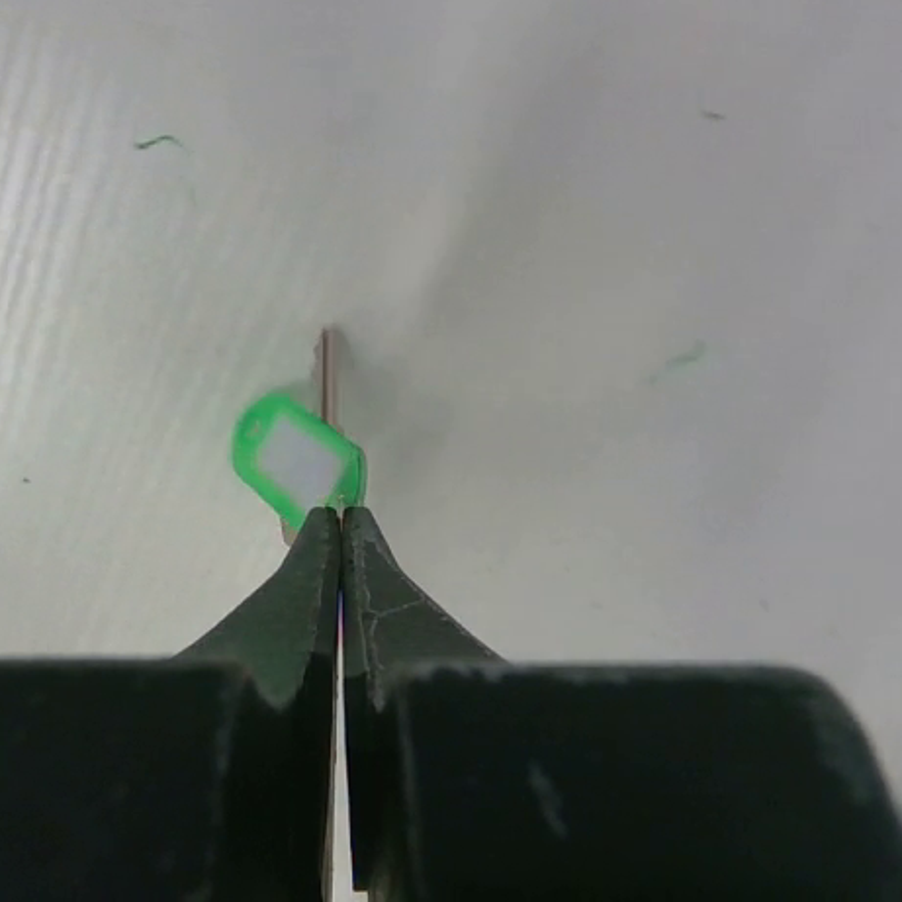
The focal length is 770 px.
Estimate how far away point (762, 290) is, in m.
0.190
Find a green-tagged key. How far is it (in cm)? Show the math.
Pixel: (294, 460)
Edge pixels: (263, 497), (332, 427)
Apparent span = √((332 - 263)² + (497 - 427)²) = 98 px
Real span ≈ 2.3 cm
Depth = focal length · real span / apparent span = 770 · 2.3 / 98 = 18.1 cm
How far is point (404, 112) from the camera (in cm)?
16.8
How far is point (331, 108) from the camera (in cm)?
16.6
